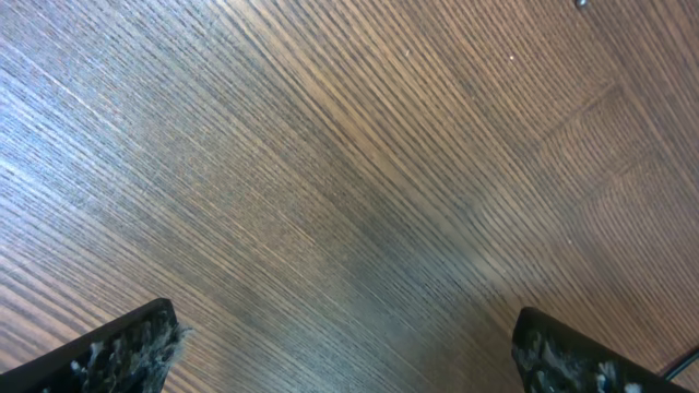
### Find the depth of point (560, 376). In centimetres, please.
8 cm

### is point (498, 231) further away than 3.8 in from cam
yes

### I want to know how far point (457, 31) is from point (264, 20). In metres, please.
0.07 m

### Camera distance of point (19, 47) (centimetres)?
12 cm

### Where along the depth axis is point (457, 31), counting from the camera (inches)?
5 in

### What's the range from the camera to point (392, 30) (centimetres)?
13 cm

